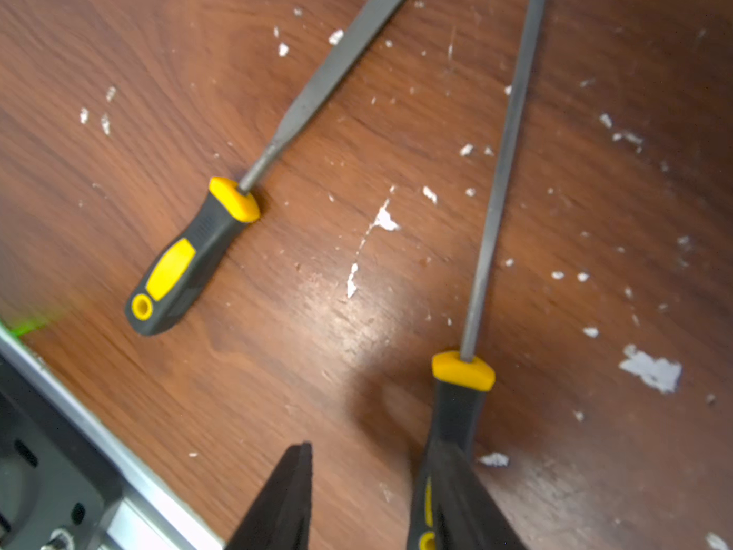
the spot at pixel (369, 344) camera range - 11.7cm
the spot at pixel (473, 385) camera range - 10.3cm
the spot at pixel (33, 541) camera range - 14.9cm
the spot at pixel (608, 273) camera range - 10.1cm
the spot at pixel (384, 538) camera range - 12.3cm
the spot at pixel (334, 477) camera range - 12.5cm
